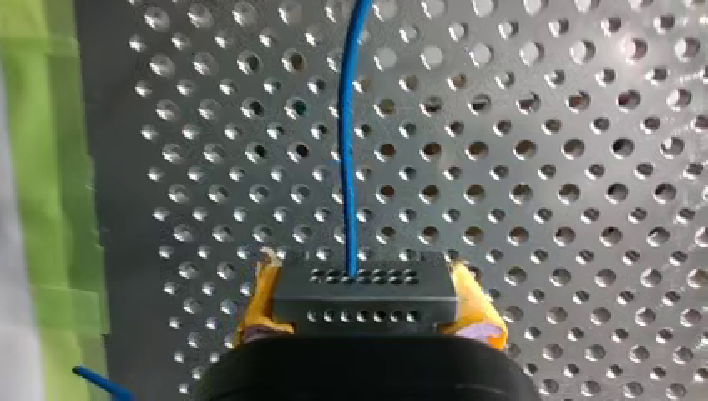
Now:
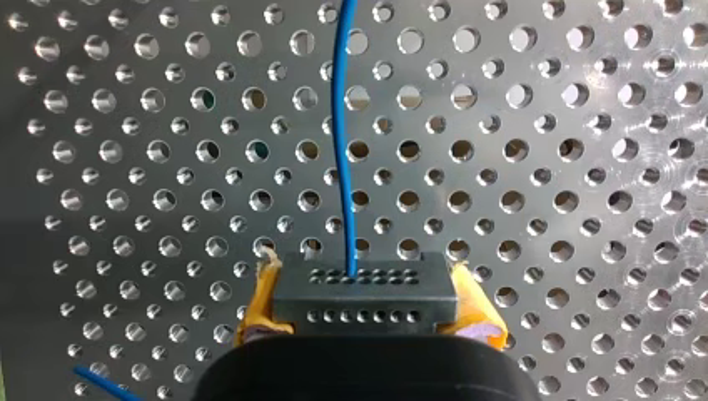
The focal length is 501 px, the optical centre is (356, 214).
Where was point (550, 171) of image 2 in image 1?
[608, 119]
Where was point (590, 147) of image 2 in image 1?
[646, 97]
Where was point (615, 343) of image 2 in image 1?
[663, 277]
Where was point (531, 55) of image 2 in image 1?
[594, 12]
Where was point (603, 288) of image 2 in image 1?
[654, 227]
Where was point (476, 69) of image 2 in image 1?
[543, 25]
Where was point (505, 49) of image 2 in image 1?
[569, 6]
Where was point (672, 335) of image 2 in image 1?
out of view
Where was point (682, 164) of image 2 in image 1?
out of view
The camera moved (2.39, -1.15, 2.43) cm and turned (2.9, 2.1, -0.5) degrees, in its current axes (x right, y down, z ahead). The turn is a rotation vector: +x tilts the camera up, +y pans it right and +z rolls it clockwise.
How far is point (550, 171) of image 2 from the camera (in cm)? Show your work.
In image 1: (608, 119)
Lens distortion: small
With the camera's turn undone = (608, 119) rotated by (-2.9, -2.1, 0.5) degrees = (584, 149)
Parallax in x = 584 - 550 = 34 px
Pixels from centre = 584 - 356 = 228 px
Depth = (focal length · move right - pixels from centre · move ahead) / parallax = (501 · 2.39 - 228 · 2.43) / 34 = (1197.39 - 554.04) / 34 = 643.35 / 34 = 18.9 cm
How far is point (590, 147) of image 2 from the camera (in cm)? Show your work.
In image 1: (646, 97)
Lens distortion: small
With the camera's turn undone = (646, 97) rotated by (-2.9, -2.1, 0.5) degrees = (620, 128)
Parallax in x = 620 - 590 = 30 px
Pixels from centre = 620 - 356 = 264 px
Depth = (focal length · move right - pixels from centre · move ahead) / parallax = (501 · 2.39 - 264 · 2.43) / 30 = (1197.39 - 641.52) / 30 = 555.87 / 30 = 18.5 cm
